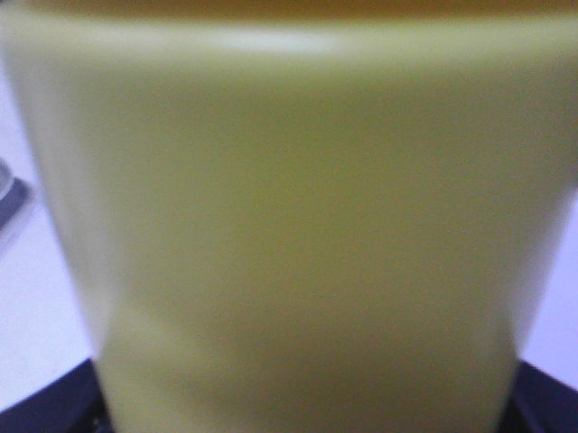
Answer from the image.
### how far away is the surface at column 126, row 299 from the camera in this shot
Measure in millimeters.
162 mm

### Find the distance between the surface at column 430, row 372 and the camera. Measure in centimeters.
7.9 cm

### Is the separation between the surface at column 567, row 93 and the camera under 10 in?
yes

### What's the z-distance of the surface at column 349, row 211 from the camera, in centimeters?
11.5 cm

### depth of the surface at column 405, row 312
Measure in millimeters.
136 mm

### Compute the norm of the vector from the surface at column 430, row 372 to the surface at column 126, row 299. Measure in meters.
0.117 m

